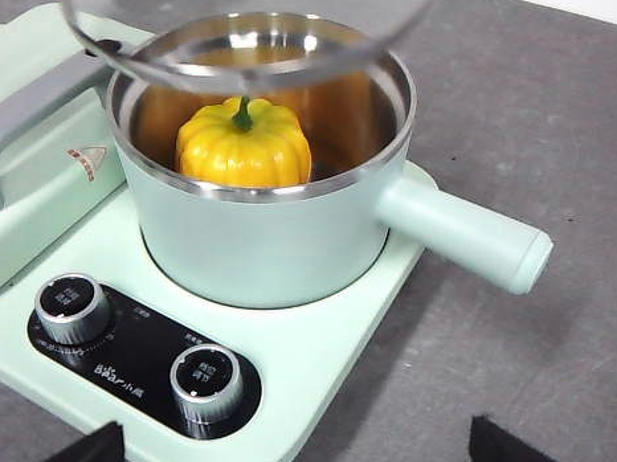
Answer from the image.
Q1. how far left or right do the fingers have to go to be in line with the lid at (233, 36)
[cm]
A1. 3.7 centimetres to the left, approximately.

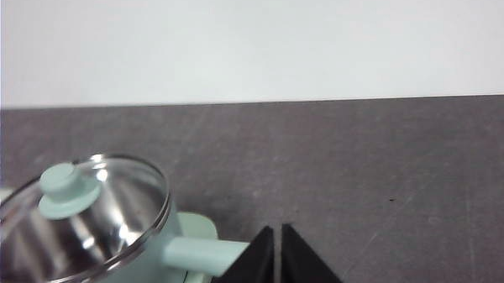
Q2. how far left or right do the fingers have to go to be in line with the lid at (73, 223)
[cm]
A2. 19.6 centimetres to the left, approximately.

